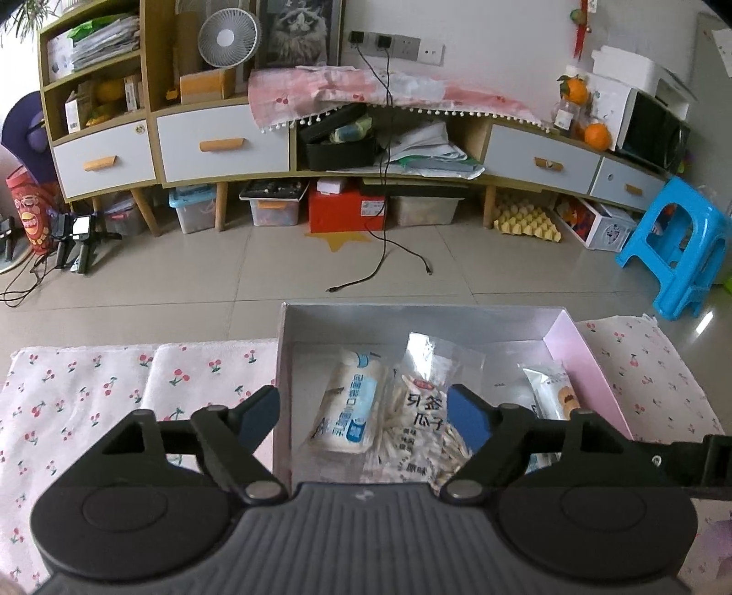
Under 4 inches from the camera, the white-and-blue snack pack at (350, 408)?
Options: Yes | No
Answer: No
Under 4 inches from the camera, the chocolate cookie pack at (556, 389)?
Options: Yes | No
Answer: No
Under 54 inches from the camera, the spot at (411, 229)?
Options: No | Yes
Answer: Yes
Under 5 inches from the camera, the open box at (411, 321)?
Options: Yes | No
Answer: No
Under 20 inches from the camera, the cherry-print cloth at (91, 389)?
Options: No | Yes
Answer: Yes
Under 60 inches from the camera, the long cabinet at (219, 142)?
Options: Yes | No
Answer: Yes
